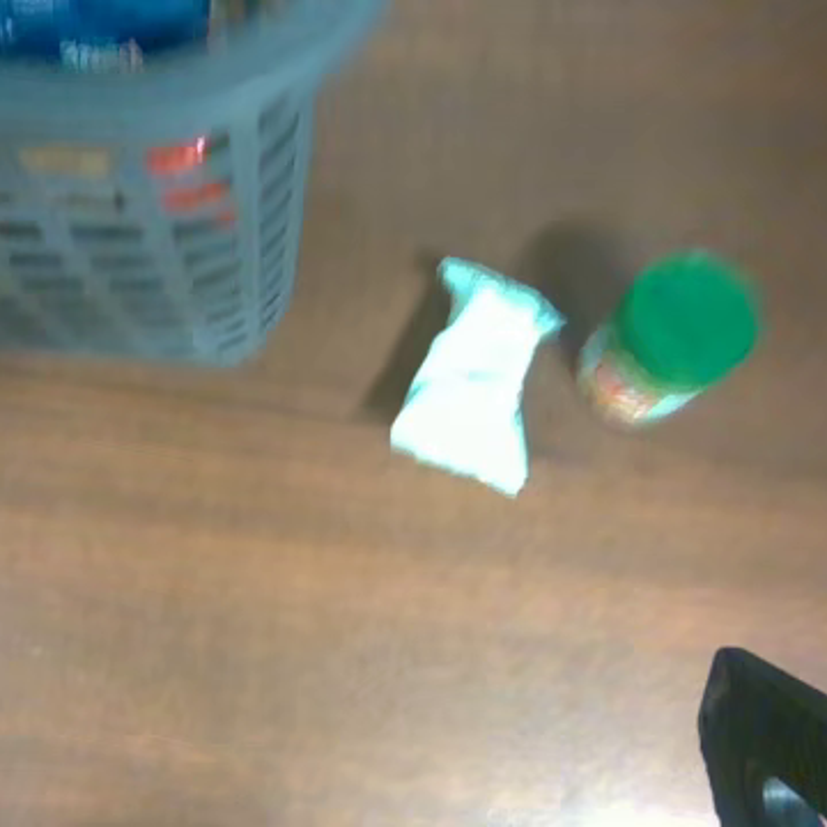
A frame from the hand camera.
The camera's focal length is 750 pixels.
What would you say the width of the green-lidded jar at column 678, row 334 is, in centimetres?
Around 6.0 cm, I'd say.
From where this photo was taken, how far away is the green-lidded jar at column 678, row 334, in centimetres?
Around 36.4 cm.
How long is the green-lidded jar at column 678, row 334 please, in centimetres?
Roughly 10.0 cm at its longest.
